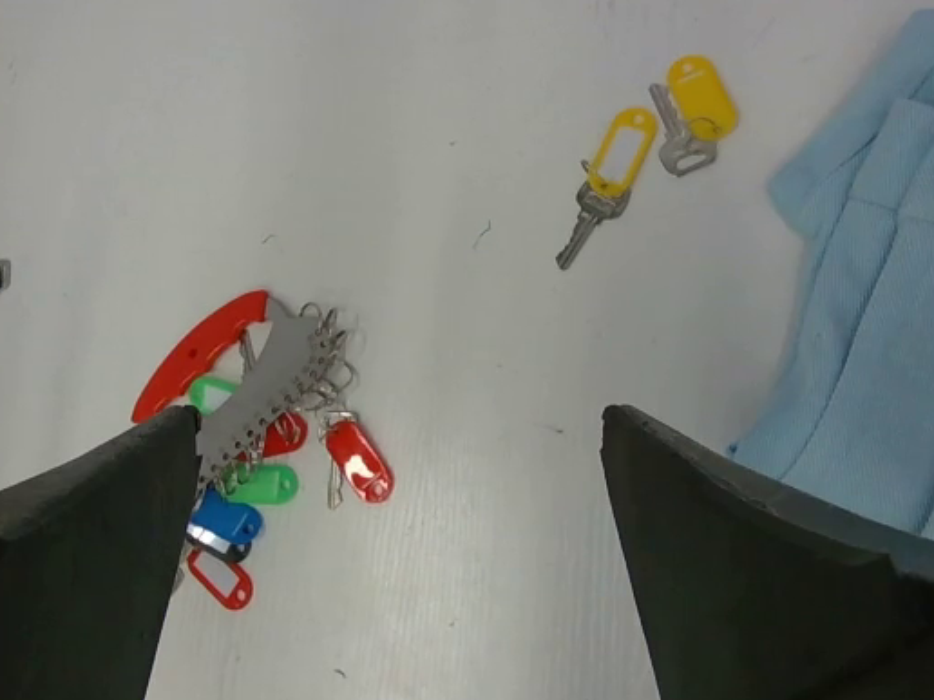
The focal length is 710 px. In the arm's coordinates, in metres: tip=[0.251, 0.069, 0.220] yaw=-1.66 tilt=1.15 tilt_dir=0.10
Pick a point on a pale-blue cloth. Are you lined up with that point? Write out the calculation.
Pale-blue cloth: pixel (873, 425)
Spot straight below the gripper: (571, 464)
Error right in the image: about 0.118 m
Error up in the image: about 0.009 m
Image right, in the arm's axes = (cos(yaw), sin(yaw)) = (cos(-1.66), sin(-1.66)) = (-0.089, -0.996)
Image up, in the arm's axes = (-sin(yaw), cos(yaw)) = (0.996, -0.089)
Move = error right * image right + error up * image up = 0.118 * (-0.089, -0.996) + 0.009 * (0.996, -0.089) = (-0.002, -0.118) m
New position = tip + move = (0.251, 0.069) + (-0.002, -0.118) = (0.249, -0.049) m
Length of the move = sqrt((-0.002)^2 + (-0.118)^2) = 0.118 m
Lined up (within 0.02 m)? 0.118 >= 0.02, so no
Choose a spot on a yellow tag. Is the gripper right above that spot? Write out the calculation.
Yellow tag: pixel (708, 111)
Spot straight below the gripper: (571, 464)
Error right in the image: about 0.076 m
Error up in the image: about 0.167 m
Image right, in the arm's axes = (cos(yaw), sin(yaw)) = (cos(-1.66), sin(-1.66)) = (-0.089, -0.996)
Image up, in the arm's axes = (-sin(yaw), cos(yaw)) = (0.996, -0.089)
Move = error right * image right + error up * image up = 0.076 * (-0.089, -0.996) + 0.167 * (0.996, -0.089) = (0.160, -0.091) m
New position = tip + move = (0.251, 0.069) + (0.160, -0.091) = (0.411, -0.022) m
Length of the move = sqrt(0.160^2 + (-0.091)^2) = 0.184 m
Lined up (within 0.02 m)? 0.184 >= 0.02, so no
